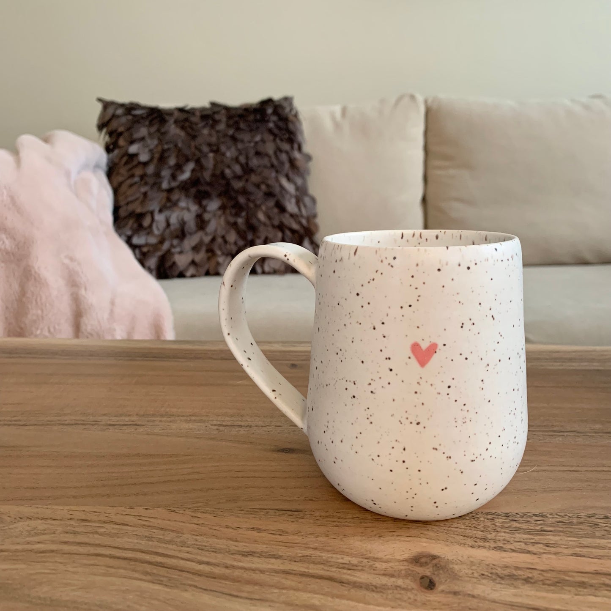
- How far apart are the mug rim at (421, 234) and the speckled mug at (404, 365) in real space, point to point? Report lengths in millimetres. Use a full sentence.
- The segment joining the mug rim at (421, 234) and the speckled mug at (404, 365) has a length of 70 mm.
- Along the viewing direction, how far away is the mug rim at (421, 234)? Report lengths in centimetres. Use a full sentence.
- The distance from the camera to the mug rim at (421, 234) is 37 cm.
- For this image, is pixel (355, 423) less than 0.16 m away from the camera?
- no
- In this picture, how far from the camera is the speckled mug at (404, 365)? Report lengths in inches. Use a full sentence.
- The range from the camera to the speckled mug at (404, 365) is 13 in.
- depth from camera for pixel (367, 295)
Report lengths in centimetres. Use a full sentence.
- From where the picture was taken, pixel (367, 295) is about 32 cm away.
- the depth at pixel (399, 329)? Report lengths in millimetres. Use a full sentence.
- Pixel (399, 329) is at a depth of 321 mm.
